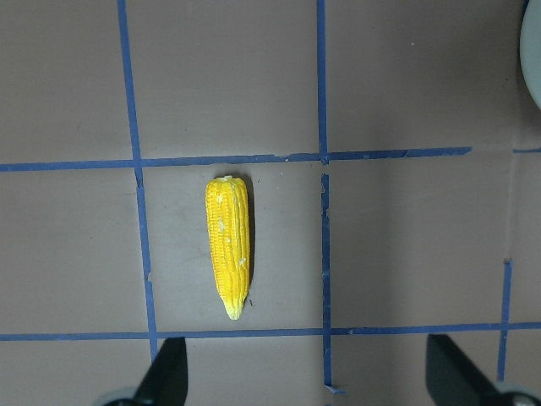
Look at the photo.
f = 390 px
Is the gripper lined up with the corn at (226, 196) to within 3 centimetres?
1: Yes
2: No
2
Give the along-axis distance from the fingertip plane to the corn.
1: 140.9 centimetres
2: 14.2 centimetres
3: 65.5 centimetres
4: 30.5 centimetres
4
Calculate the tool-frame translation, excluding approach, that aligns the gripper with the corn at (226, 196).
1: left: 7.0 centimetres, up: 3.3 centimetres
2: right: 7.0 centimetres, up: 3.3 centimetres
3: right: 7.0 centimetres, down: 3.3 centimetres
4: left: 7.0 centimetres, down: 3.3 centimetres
1
